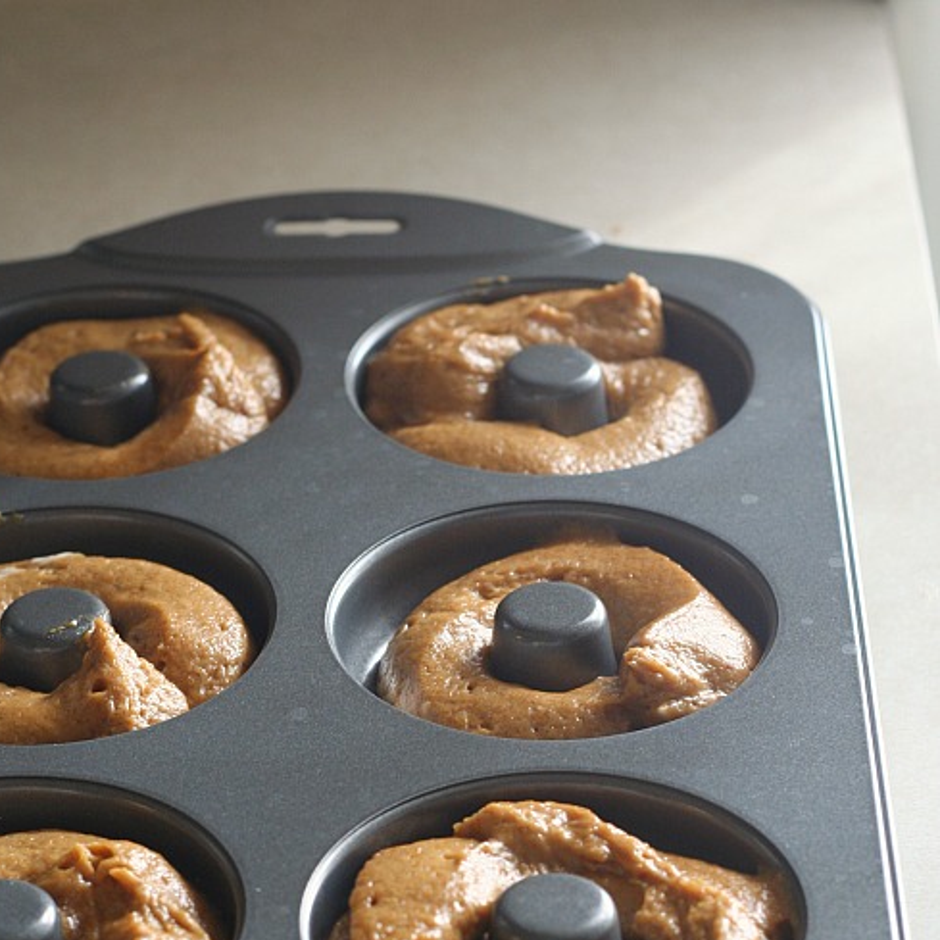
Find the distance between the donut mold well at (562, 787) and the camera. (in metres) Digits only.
0.559
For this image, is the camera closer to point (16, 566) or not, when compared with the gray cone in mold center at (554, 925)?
Nope
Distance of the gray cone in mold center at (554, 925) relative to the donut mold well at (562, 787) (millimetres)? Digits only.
45
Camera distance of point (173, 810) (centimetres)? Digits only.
55.4
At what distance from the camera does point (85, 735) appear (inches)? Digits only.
23.2
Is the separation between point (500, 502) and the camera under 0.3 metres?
Nope
